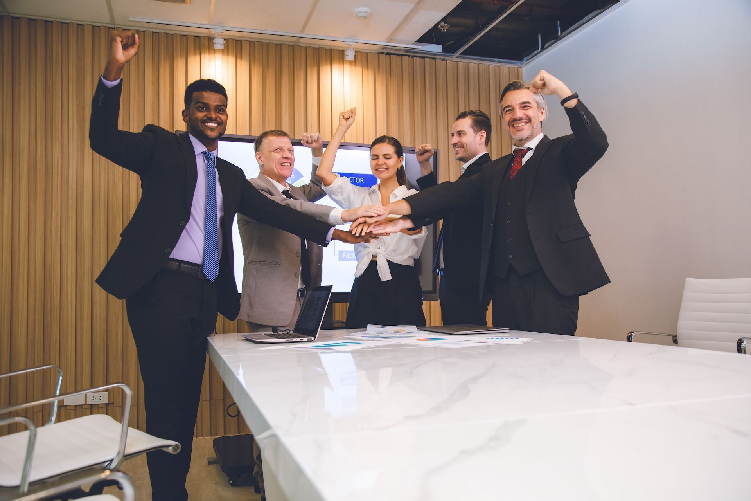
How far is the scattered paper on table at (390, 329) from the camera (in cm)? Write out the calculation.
Endpoints: (366, 329), (417, 330)
True span ≈ 23.2 cm
Span in the image = √((417 − 366)² + (330 − 329)²) = 51 px
Focal length ≈ 520 px
Distance = focal length × true span ÷ span in the image = 520 × 23.2 ÷ 51 = 236.5 cm
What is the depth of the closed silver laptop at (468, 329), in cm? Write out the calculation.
Endpoints: (419, 329), (509, 329)
True span ≈ 37.1 cm
Span in the image = 509 − 419 = 90 px
Distance = focal length × true span ÷ span in the image = 520 × 37.1 ÷ 90 = 214.4 cm
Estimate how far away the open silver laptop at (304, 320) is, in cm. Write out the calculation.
Endpoints: (249, 340), (331, 286)
True span ≈ 39.4 cm
Span in the image = √((331 − 249)² + (340 − 286)²) = 98 px
Distance = focal length × true span ÷ span in the image = 520 × 39.4 ÷ 98 = 209.1 cm
